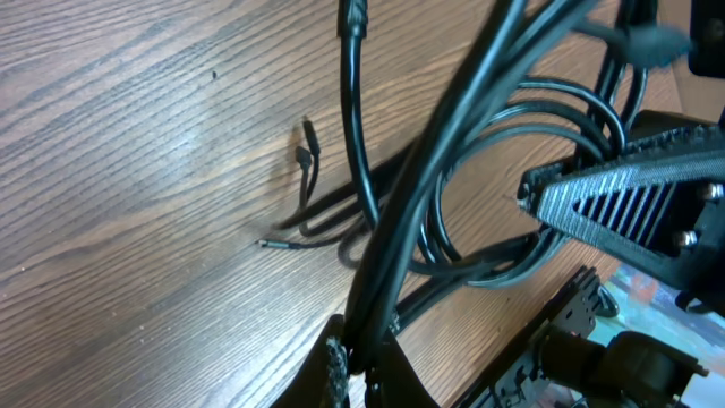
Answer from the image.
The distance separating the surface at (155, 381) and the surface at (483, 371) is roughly 36.4 centimeters.
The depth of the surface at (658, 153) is 14.4 centimeters.
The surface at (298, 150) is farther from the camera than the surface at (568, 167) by 18.9 centimeters.
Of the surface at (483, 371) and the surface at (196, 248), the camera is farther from the surface at (483, 371).
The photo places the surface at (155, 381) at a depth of 29.3 centimeters.
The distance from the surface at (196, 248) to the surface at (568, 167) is 27.6 centimeters.
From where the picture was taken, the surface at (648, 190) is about 14.7 centimeters away.
